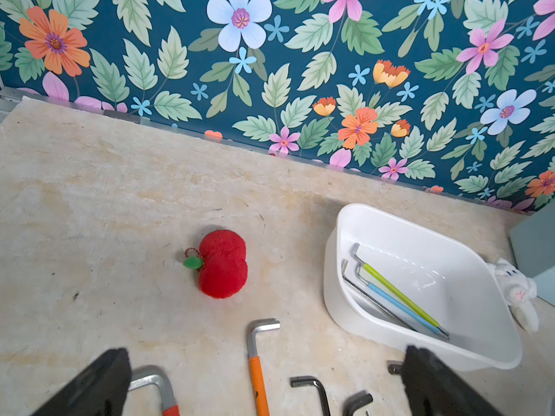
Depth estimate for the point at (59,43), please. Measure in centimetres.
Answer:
40.7 cm
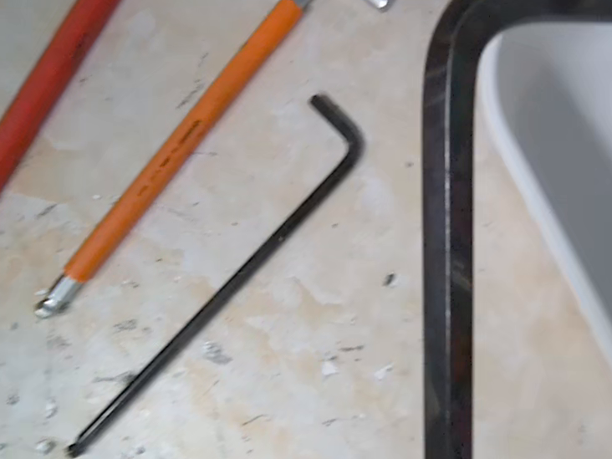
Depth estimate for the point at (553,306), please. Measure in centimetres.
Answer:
23.4 cm
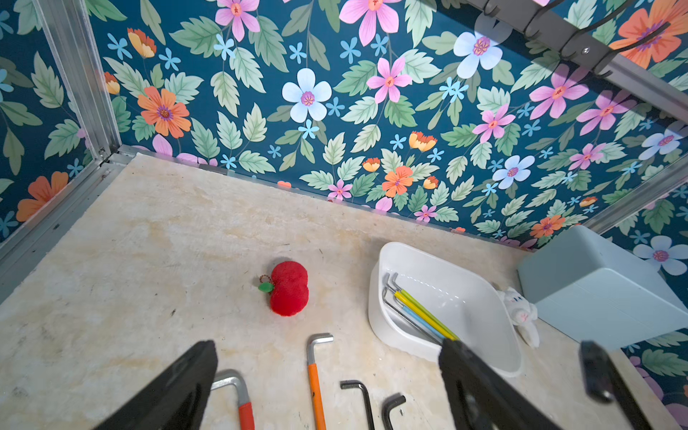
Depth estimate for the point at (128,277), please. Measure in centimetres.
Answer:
31.8 cm
